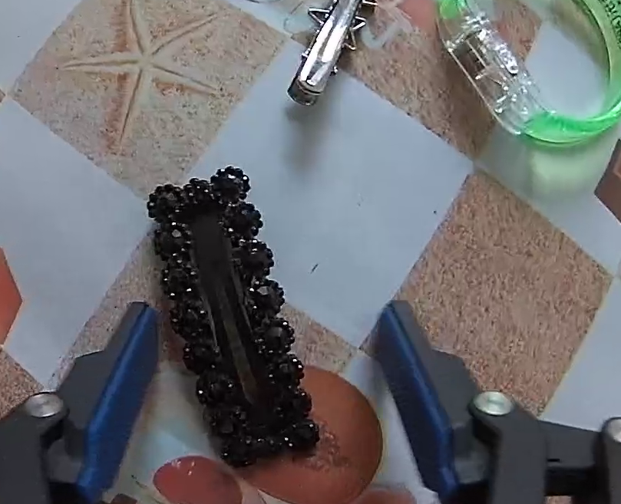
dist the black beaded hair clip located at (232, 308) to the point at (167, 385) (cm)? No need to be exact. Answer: 3 centimetres.
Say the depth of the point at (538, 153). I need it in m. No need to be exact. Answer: 0.14 metres.
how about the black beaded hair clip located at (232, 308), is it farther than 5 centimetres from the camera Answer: Yes.
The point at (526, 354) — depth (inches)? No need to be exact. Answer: 5 inches.
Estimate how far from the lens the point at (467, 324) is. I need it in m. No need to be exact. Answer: 0.13 metres.
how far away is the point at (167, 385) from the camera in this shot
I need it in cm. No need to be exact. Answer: 12 centimetres.
